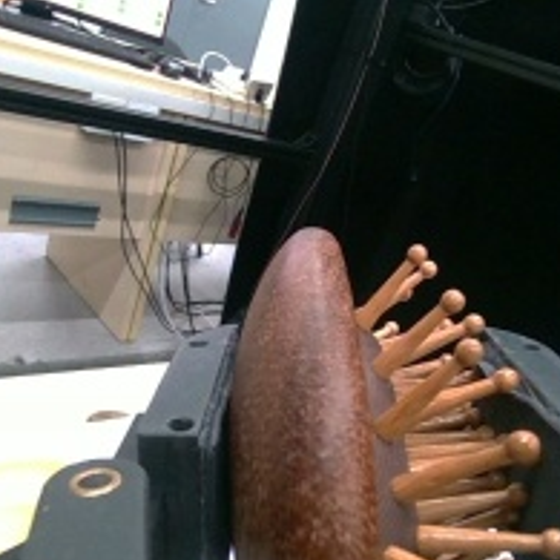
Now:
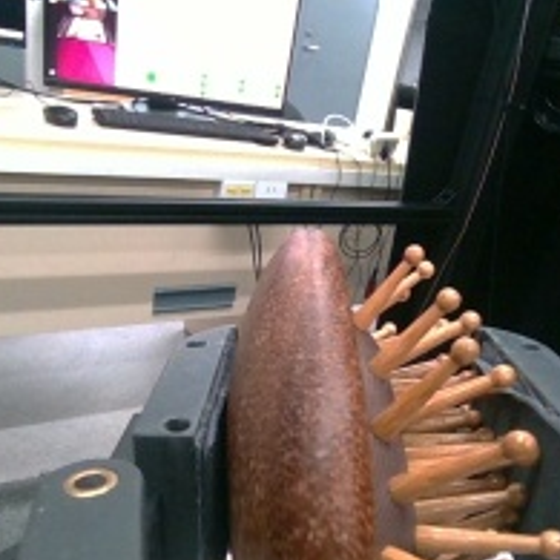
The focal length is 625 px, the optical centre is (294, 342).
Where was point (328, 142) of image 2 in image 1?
[205, 77]
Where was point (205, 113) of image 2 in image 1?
[80, 27]
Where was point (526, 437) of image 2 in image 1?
on the gripper
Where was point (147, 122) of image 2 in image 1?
[16, 21]
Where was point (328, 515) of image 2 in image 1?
moved
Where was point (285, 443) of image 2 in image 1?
on the gripper
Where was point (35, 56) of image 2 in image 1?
out of view
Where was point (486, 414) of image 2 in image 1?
on the gripper
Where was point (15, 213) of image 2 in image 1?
out of view
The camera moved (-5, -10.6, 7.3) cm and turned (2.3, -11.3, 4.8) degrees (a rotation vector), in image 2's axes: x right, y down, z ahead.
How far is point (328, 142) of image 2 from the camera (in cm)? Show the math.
In image 1: (205, 77)
Lens distortion: small
With the camera's turn undone = (205, 77) rotated by (-2.3, 11.3, -4.8) degrees = (309, 112)
Shift in y = 112 - 142 = -30 px
Pixels from centre = 112 - 342 = -230 px
Depth = (focal length × move down - pixels from centre × move ahead) / shift = (625 × (-10.6) - (-230) × 7.3) / (-30) = (-6625 - (-1679)) / (-30) = -4946 / (-30) = 164.9 cm
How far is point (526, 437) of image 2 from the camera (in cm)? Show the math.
In image 1: it moves with the camera, so can't triangulate
Depth ≈ 8.3 cm
